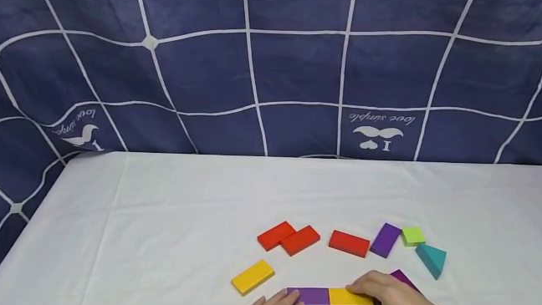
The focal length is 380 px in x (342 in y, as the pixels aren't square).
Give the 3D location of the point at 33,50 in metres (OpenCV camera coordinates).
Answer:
(-0.374, -0.179, 0.609)

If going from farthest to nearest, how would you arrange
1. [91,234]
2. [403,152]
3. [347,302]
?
1. [403,152]
2. [91,234]
3. [347,302]

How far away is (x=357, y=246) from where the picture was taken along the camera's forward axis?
60.9cm

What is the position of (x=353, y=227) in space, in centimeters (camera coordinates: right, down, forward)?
(13.5, 13.8, 63.1)

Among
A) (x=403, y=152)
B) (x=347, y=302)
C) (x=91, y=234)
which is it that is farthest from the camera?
(x=403, y=152)

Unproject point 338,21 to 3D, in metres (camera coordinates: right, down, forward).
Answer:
(0.099, -0.213, 0.569)

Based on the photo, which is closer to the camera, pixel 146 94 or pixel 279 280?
pixel 279 280

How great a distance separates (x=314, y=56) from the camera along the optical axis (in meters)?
0.621

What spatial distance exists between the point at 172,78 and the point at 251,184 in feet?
0.848

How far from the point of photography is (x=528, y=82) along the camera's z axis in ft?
1.926

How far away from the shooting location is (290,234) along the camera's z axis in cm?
62.5

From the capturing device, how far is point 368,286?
1.667ft

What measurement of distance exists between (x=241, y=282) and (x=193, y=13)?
0.451m

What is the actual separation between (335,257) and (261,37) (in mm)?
403

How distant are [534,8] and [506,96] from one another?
0.154 metres

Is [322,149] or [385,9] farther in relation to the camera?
[322,149]

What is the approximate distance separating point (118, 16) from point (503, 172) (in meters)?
0.734

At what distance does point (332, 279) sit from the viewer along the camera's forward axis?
0.566m

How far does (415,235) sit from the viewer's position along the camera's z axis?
0.617 metres

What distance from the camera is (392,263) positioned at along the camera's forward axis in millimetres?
587

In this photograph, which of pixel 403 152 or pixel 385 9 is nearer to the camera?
pixel 385 9

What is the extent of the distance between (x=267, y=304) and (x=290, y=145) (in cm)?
39.2

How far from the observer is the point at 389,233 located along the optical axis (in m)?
0.623
